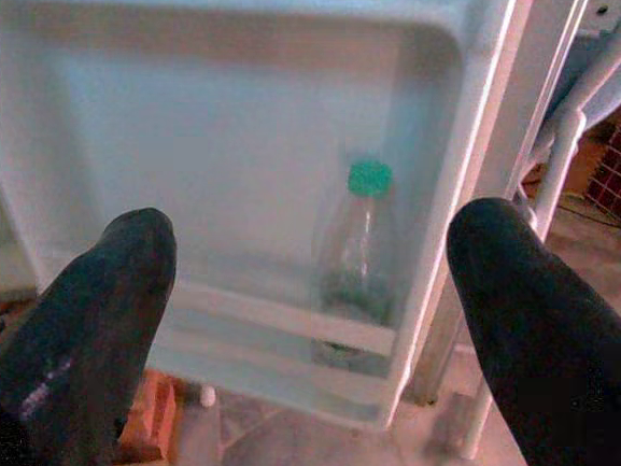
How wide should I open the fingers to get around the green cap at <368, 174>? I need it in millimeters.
About 29 mm
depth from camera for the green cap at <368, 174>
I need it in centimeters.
About 30.0 cm
